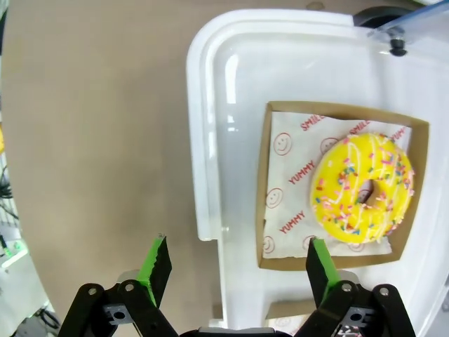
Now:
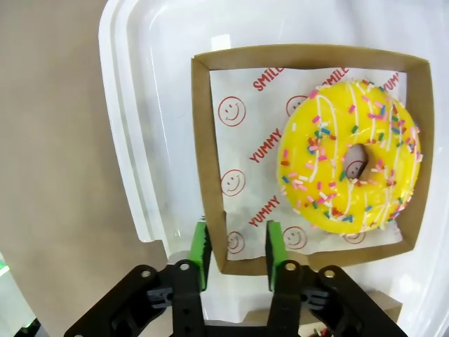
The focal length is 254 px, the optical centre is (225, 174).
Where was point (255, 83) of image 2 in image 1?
[302, 125]
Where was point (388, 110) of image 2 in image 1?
[395, 158]
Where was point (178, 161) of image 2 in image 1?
[235, 176]
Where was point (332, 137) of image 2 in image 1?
[355, 174]
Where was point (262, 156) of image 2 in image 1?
[298, 179]
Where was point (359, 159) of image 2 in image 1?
[366, 189]
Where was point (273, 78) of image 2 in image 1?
[315, 122]
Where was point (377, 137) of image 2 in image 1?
[384, 176]
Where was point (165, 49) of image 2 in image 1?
[238, 86]
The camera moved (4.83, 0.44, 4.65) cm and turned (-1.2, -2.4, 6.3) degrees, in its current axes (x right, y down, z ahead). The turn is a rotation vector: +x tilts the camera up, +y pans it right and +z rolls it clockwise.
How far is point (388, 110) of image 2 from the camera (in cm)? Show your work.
Same point in image 1: (395, 158)
Lens distortion: too large to triangulate
Estimated depth ≈ 11.6 cm
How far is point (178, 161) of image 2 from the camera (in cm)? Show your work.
Same point in image 1: (235, 176)
Lens distortion: small
With the camera's turn undone = (235, 176) rotated by (1.2, 2.4, -6.3) degrees = (246, 169)
Parallax in x = 246 - 178 = 68 px
Pixels from centre = 246 - 225 = 21 px
Depth = (focal length · move right - pixels from centre · move ahead) / parallax = (254 · 4.83 - 21 · 4.65) / 68 = (1226.82 - 97.65) / 68 = 1129.17 / 68 = 16.6 cm
